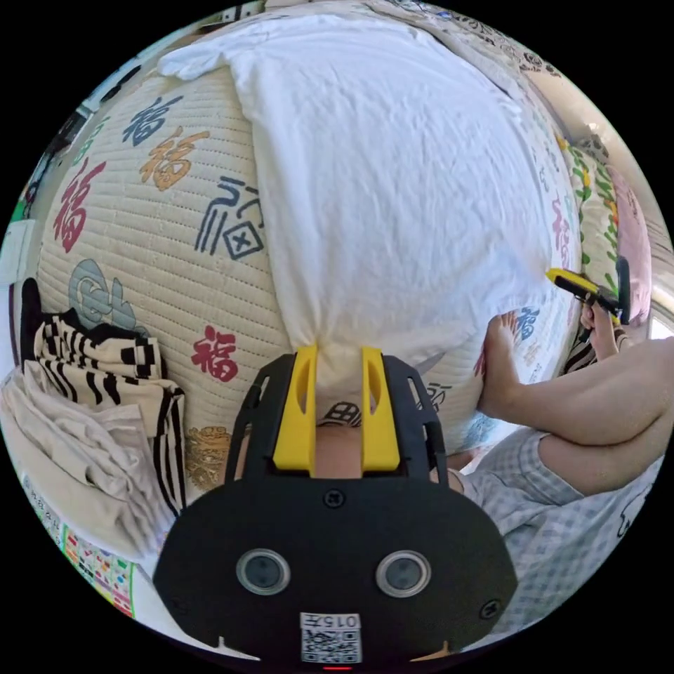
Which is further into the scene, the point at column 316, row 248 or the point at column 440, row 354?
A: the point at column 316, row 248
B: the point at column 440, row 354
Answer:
B
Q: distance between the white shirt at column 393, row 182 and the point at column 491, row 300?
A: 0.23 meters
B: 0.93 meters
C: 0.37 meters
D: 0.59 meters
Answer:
A
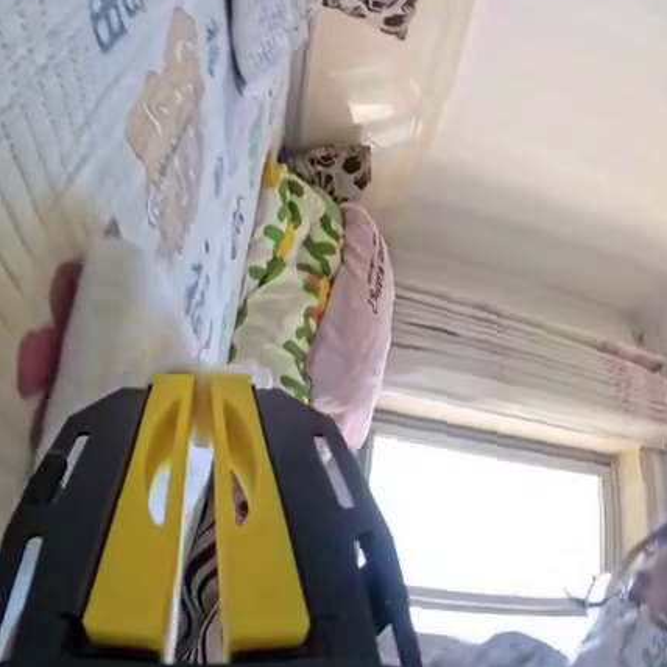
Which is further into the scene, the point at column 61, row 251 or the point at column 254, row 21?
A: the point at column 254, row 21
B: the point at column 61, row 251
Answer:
A
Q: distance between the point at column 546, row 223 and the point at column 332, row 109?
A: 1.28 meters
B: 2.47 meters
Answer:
A
